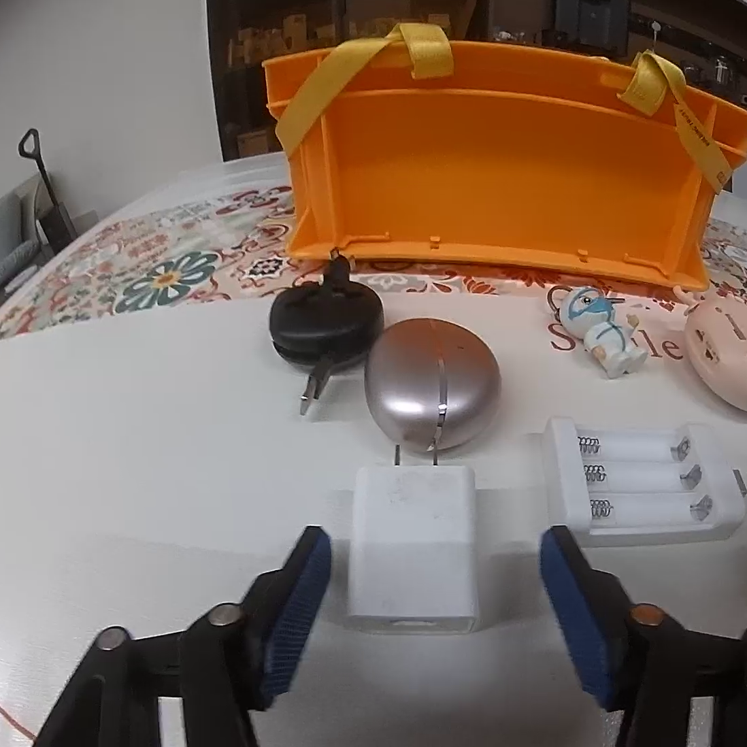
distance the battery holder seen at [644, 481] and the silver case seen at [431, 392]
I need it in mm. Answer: Best guess: 86 mm.
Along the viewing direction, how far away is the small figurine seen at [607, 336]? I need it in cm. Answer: It's 18.4 cm away.
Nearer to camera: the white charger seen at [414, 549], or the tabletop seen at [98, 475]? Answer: That's the white charger.
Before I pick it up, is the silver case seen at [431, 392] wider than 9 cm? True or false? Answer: False
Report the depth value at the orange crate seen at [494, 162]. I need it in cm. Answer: I'd say 20.3 cm.
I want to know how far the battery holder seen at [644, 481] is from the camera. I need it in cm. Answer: 14.3 cm or so.
